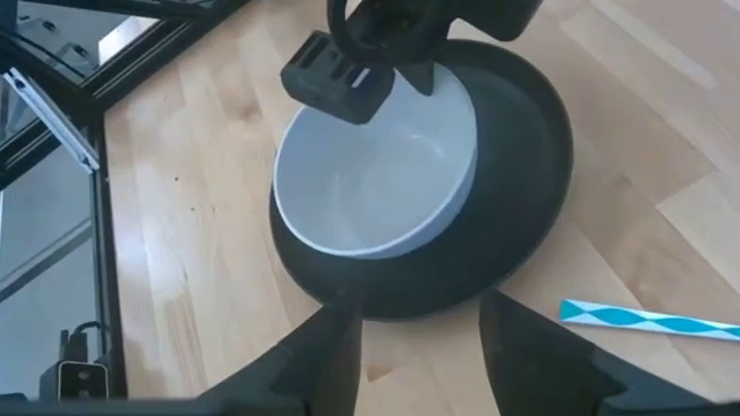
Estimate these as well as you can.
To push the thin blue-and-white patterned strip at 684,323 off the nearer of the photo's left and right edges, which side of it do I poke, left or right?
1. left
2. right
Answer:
1
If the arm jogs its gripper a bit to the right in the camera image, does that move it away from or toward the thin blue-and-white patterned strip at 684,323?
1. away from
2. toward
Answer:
2
